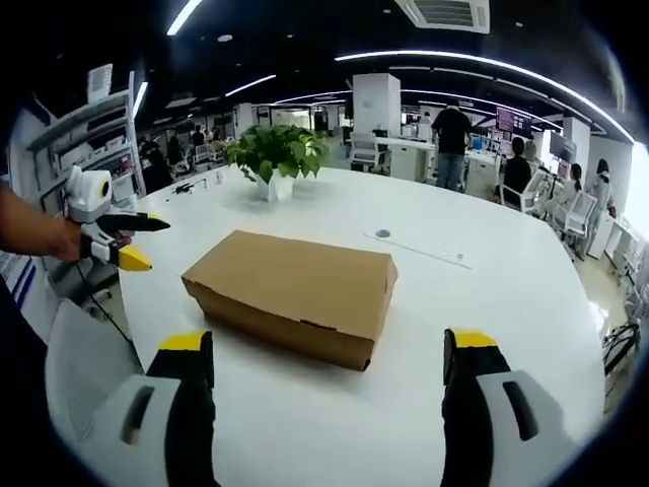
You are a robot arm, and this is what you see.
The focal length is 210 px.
Question: So how far away from us is the spot at pixel (451,306) in this picture? (in inches) Leave out the unit.
Answer: 12.6

Question: Is the spot at pixel (354,100) less than 410 inches from the camera? Write 1 for yes and 0 for no.
Answer: 1

Question: Length of the straight line joining the spot at pixel (488,179) and the spot at pixel (286,206)? (in inches) Leave out the unit.
Answer: 110.7

Question: How far off is the spot at pixel (286,206) from whoever took this picture? (in inches) Leave out the unit.
Answer: 29.3

Question: How far is the spot at pixel (398,136) from me, looking through this camera? (in inches) Leave out the unit.
Answer: 199.5

Question: What's the 3D distance the spot at pixel (398,136) to the spot at pixel (210,242)? (in inches) Leave out the unit.
Answer: 228.0

